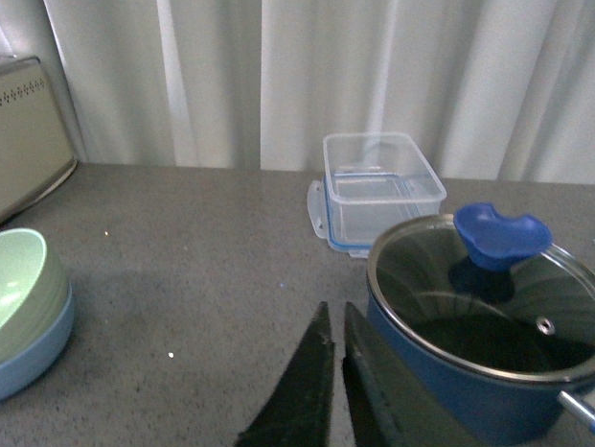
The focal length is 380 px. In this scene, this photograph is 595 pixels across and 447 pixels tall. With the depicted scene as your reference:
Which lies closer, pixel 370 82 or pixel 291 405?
pixel 291 405

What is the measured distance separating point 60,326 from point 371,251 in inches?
9.35

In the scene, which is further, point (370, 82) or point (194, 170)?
point (194, 170)

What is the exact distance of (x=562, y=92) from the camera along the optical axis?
0.542 m

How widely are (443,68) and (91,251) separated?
517 millimetres

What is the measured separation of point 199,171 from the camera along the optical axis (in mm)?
624

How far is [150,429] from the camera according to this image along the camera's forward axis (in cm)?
26.2

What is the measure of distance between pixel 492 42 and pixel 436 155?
0.575ft

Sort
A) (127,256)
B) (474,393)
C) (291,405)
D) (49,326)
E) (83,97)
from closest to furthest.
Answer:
(291,405), (474,393), (49,326), (127,256), (83,97)

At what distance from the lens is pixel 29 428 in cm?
26.2

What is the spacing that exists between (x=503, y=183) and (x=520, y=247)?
419 mm

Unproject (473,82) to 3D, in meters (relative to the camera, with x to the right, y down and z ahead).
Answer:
(0.245, -0.195, 0.528)

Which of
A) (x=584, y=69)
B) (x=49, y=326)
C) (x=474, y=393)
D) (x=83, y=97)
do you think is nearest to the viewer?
(x=474, y=393)

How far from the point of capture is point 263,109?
1.870ft

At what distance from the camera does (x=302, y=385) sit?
2.72 inches

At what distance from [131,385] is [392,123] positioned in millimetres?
471

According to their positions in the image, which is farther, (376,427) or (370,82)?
(370,82)

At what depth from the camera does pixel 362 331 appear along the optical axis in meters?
0.085

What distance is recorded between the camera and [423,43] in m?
0.500

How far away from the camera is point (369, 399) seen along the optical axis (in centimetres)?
7.1

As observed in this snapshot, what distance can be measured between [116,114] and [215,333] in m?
0.432

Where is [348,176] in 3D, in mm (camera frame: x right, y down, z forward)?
(79, -74, 595)

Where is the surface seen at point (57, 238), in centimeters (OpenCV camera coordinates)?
(-29.6, 1.8, 46.6)
